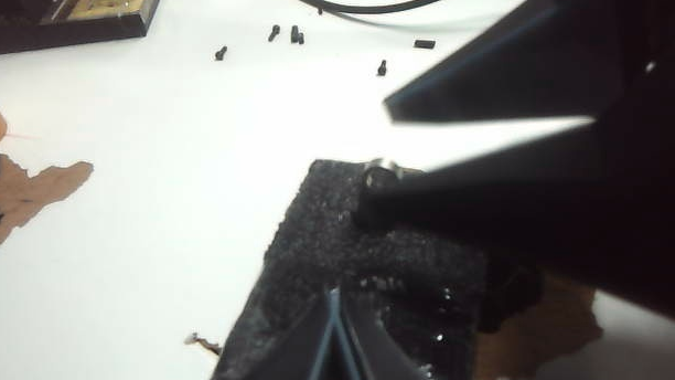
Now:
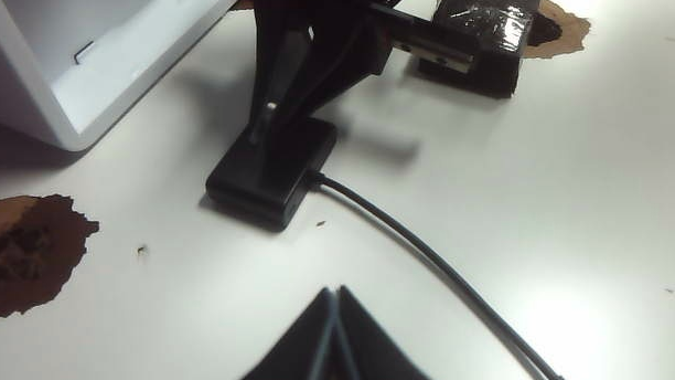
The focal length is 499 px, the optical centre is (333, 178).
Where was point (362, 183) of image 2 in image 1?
out of view
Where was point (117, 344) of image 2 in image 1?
out of view
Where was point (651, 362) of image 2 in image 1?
out of view
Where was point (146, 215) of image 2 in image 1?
out of view
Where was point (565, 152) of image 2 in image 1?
out of view
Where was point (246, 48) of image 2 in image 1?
out of view
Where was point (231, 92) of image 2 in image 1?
out of view
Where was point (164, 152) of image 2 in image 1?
out of view
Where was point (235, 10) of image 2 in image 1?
out of view
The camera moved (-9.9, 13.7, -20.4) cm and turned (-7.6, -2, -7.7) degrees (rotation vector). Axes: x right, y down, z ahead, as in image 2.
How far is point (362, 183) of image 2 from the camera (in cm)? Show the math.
In image 1: out of view, so can't triangulate
Depth ≈ 29.6 cm
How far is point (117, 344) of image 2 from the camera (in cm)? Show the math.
In image 1: out of view, so can't triangulate
Depth ≈ 24.7 cm
